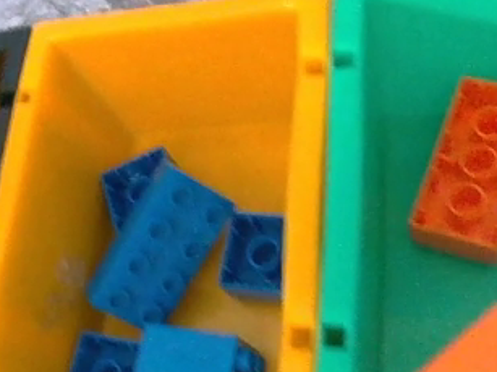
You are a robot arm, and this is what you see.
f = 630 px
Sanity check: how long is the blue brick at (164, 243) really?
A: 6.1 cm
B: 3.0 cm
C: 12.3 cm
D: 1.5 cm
A

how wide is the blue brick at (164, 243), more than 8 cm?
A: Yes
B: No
B

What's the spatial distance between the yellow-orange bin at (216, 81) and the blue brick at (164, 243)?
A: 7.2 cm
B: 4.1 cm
A

